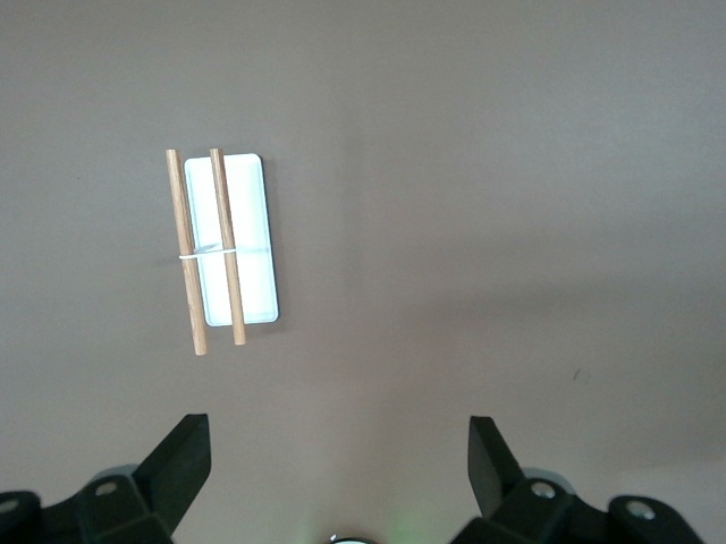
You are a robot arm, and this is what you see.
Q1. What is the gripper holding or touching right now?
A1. Nothing

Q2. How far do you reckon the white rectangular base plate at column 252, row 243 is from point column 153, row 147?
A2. Approximately 19.1 cm.

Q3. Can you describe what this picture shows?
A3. Two light wooden sticks, with a thin white strip across them, lie over a white rounded rectangular object on a grey surface, with black gripper fingers at the bottom of the view.

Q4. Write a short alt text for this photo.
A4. A white rectangular piece and two wooden sticks lie on a plain grey surface in front of an open black gripper.

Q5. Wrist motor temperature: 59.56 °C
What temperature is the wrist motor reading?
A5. 59.56 °C

